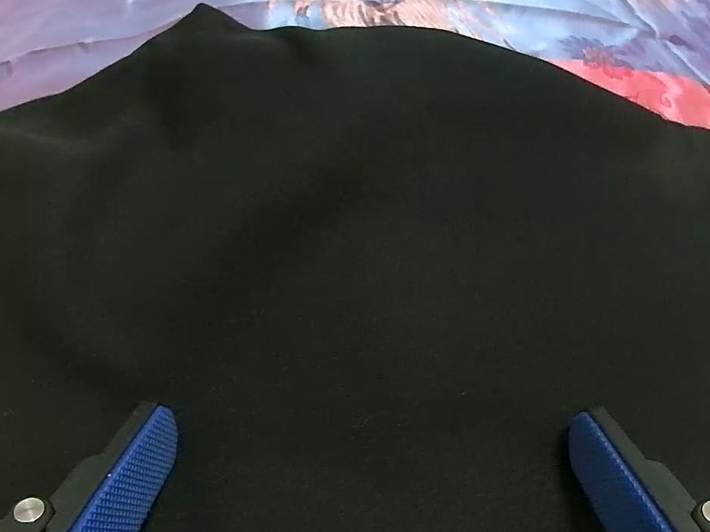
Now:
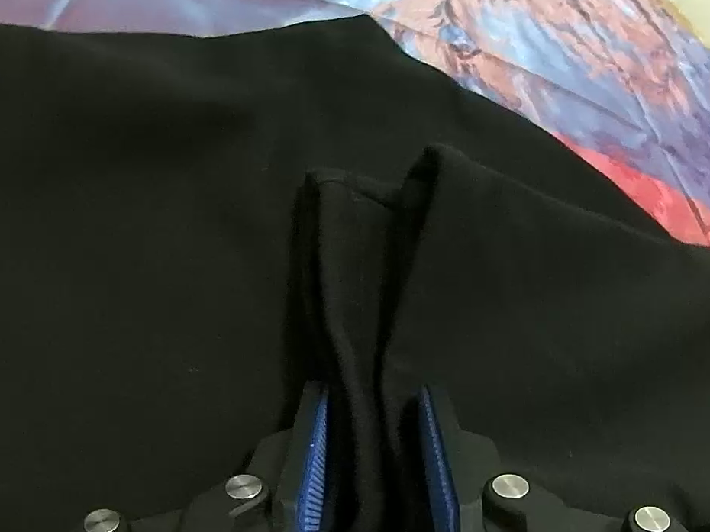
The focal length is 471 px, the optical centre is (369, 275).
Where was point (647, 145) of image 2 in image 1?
[639, 40]
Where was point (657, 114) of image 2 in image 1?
[651, 8]
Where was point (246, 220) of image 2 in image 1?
[82, 253]
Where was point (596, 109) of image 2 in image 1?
[565, 17]
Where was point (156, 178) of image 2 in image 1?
[13, 236]
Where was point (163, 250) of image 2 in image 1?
[14, 302]
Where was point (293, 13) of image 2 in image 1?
hidden
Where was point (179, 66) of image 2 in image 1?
[43, 124]
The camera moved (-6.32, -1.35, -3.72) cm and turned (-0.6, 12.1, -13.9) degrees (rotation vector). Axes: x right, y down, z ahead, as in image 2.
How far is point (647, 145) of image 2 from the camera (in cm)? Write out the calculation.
In image 1: (639, 40)
Lens distortion: too large to triangulate
Depth by eye ≈ 31.3 cm
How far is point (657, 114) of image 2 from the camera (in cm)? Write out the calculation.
In image 1: (651, 8)
Lens distortion: too large to triangulate
Depth by eye ≈ 35.7 cm
